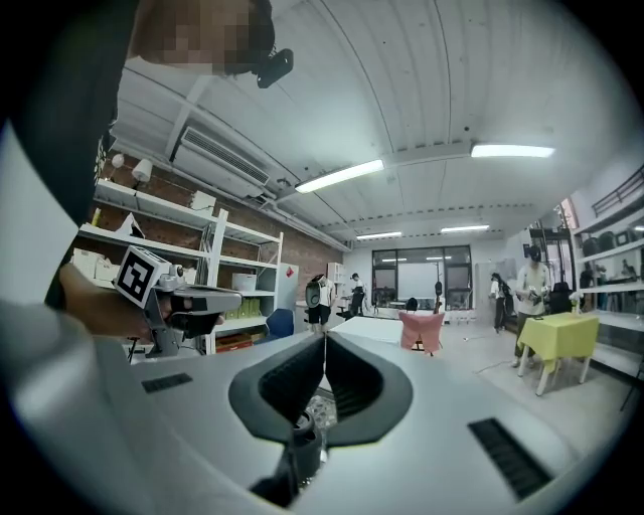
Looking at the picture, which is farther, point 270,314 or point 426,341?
point 270,314

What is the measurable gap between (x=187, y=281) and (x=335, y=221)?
3.443 m

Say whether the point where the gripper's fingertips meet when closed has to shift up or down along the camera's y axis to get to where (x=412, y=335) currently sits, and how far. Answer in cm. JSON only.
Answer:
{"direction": "down", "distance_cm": 100.6}

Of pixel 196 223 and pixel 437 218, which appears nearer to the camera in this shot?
pixel 196 223

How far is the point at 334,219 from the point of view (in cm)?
386.0

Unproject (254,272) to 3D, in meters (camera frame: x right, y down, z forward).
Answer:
(-1.305, 0.248, 2.610)

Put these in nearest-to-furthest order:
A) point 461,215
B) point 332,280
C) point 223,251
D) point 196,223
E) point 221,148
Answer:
point 221,148 → point 196,223 → point 223,251 → point 461,215 → point 332,280

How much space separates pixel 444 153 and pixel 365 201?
5.660ft

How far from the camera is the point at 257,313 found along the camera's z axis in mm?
2205

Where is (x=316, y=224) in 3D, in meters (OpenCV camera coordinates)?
(-0.259, -0.965, 4.258)

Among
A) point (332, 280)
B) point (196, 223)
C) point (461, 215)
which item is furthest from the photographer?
point (332, 280)

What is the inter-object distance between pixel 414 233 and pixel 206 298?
5252mm

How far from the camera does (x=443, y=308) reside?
3.942 m

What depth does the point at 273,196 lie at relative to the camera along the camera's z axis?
99.64 inches

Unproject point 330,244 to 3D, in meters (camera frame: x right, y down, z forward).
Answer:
(0.167, -0.453, 5.006)

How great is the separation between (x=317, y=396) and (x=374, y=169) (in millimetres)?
2011

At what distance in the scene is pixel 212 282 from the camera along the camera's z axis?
1462 millimetres

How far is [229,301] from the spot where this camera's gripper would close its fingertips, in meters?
0.169

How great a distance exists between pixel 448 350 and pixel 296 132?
4073 mm

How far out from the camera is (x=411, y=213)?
316.6 centimetres

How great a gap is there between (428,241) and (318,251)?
3.749m

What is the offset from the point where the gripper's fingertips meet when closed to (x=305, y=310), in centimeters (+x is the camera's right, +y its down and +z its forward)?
(-41.1, 102.3, 292.8)

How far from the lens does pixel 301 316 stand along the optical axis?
118.16 inches

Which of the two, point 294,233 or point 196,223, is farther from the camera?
point 294,233

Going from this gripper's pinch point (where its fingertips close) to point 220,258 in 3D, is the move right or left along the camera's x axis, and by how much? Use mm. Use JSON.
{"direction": "left", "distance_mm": 1226}

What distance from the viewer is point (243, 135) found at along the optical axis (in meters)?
1.430

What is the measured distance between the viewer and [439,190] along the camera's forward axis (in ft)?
7.238
